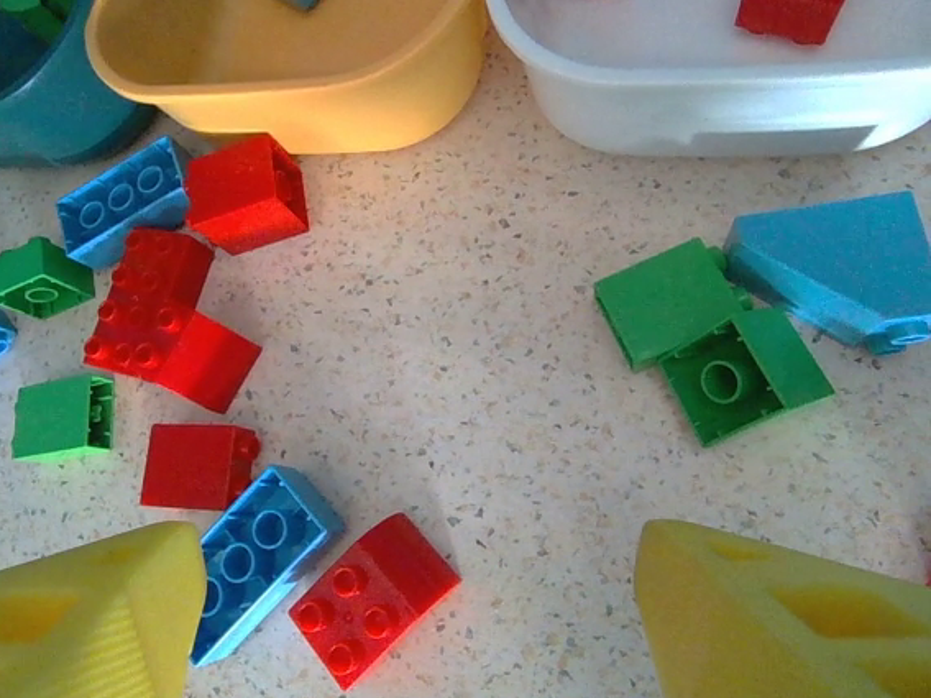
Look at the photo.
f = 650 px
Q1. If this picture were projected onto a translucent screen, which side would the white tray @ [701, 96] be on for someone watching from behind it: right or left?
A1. Left

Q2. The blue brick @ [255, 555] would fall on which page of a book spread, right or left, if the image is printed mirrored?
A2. Right

